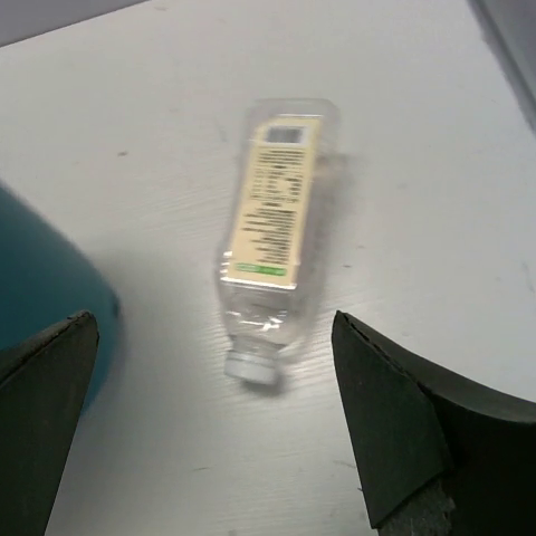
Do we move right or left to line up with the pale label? Right.
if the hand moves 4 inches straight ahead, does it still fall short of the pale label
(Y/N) Y.
